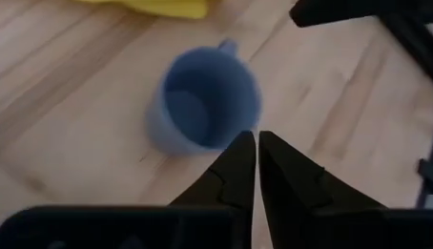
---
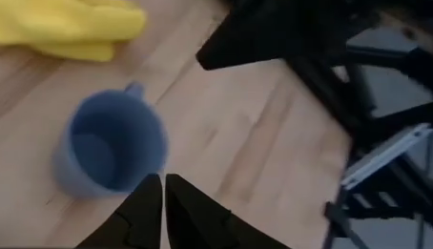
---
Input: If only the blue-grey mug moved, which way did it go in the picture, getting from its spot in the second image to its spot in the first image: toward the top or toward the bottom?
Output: toward the top
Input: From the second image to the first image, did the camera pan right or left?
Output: left
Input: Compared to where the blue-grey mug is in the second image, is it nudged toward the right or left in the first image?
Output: right
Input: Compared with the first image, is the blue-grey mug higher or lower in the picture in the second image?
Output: lower
